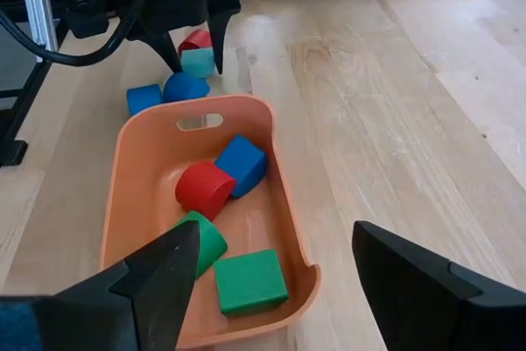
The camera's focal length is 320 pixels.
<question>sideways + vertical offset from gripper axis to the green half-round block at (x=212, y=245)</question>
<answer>The gripper should go 3.3cm left and 5.5cm down.</answer>
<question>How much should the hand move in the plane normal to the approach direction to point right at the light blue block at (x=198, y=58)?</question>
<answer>Go 6.3cm left and 5.4cm up.</answer>
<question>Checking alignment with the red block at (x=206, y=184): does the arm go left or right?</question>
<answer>Easy: left.</answer>
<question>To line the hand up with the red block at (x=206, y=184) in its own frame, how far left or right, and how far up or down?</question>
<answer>Move the gripper 3.8cm left and 2.4cm down.</answer>
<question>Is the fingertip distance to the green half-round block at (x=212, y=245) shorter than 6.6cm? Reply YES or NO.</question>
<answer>NO</answer>
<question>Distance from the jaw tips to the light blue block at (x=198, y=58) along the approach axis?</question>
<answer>Roughly 25.3cm ahead of the tips.</answer>
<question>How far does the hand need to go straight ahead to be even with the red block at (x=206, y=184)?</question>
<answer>The red block at (x=206, y=184): 10.0cm.</answer>
